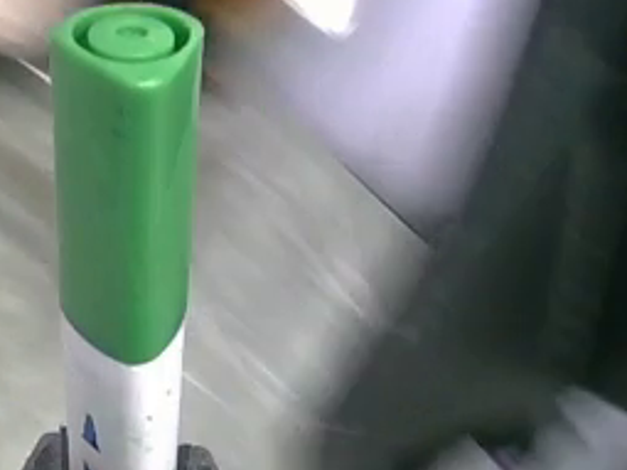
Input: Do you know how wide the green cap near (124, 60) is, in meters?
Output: 0.012 m
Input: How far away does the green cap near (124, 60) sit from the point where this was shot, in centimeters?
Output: 7.5 cm
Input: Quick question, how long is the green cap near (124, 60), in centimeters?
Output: 3.3 cm
